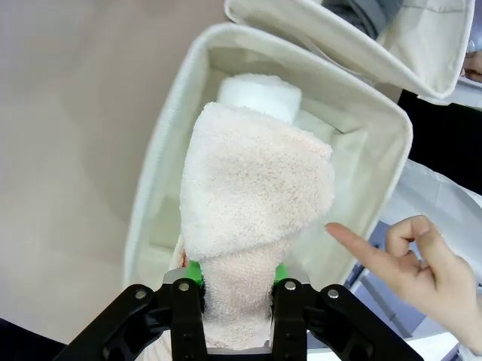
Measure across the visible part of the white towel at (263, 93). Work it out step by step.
True span ≈ 7.4 cm
Opposite edges: (222, 82), (299, 104)
Apparent span = sqrt((299 - 222)^2 + (104 - 82)^2) = 80 px
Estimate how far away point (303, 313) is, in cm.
9.9
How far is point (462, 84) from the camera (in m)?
0.338
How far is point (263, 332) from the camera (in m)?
0.128
